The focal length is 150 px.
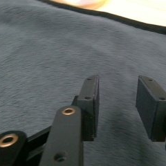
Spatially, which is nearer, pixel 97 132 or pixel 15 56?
pixel 97 132

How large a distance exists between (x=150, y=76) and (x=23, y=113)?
122 mm

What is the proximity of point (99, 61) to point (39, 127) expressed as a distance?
0.085m

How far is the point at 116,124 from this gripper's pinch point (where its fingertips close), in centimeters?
3.2

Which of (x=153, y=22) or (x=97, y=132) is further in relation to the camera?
(x=153, y=22)

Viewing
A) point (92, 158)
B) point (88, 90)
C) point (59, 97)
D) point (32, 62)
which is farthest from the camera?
point (32, 62)

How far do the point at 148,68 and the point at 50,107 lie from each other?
10.3 cm

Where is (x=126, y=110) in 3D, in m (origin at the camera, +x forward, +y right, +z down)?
(0.127, 0.038, 0.024)

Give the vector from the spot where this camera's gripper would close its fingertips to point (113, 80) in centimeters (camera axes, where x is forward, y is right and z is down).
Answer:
(3.5, 0.3, -0.9)

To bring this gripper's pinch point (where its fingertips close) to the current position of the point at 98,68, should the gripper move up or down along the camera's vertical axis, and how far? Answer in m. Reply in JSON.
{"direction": "up", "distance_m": 0.022}

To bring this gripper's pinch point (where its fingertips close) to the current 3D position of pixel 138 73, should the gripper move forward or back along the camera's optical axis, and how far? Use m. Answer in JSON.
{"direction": "forward", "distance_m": 0.035}

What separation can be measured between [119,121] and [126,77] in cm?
4.5

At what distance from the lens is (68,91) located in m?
0.146

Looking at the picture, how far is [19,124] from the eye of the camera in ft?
0.446

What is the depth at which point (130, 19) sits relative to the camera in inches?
7.44

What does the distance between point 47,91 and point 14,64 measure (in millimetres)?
54

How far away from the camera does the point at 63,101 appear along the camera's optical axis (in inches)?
5.54

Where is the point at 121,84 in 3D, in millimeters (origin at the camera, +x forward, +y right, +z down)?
(141, 37, 2)

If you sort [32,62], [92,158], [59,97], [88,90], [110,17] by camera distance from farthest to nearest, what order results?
[110,17] > [32,62] > [59,97] > [92,158] > [88,90]

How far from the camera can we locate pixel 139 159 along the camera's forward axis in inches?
4.19

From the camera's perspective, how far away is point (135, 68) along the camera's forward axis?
0.148 m

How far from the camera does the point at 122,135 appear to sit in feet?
0.386

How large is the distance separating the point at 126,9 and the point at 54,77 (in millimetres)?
138

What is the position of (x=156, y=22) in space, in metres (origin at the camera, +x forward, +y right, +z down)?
(0.180, 0.094, -0.078)

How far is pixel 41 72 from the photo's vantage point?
16.2cm

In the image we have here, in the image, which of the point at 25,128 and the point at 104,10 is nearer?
the point at 25,128

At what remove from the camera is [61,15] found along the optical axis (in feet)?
0.689
